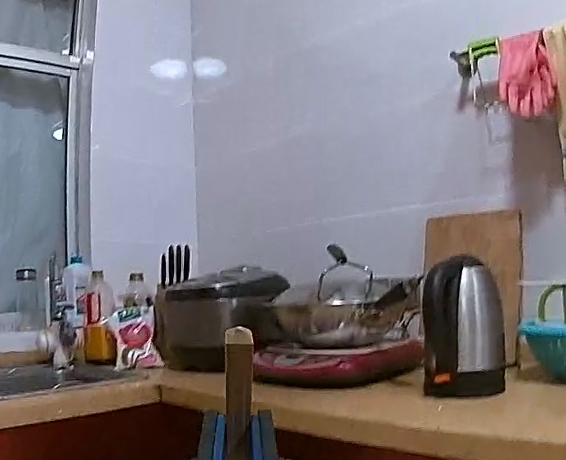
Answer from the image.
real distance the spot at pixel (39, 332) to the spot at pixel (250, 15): 134 cm
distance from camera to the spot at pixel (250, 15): 179 cm
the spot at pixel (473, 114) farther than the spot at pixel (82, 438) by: 30 cm
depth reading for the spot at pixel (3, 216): 152 cm
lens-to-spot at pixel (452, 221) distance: 120 cm
